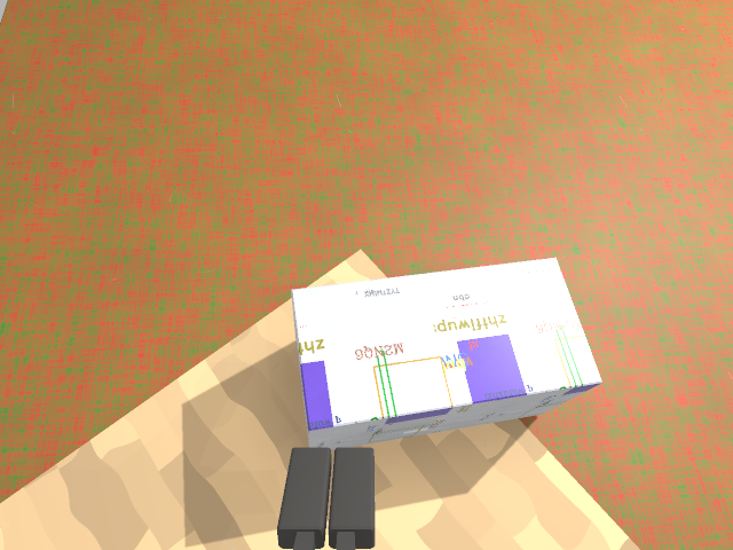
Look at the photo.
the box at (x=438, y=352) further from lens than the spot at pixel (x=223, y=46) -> No.
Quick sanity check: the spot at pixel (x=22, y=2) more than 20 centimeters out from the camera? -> Yes.
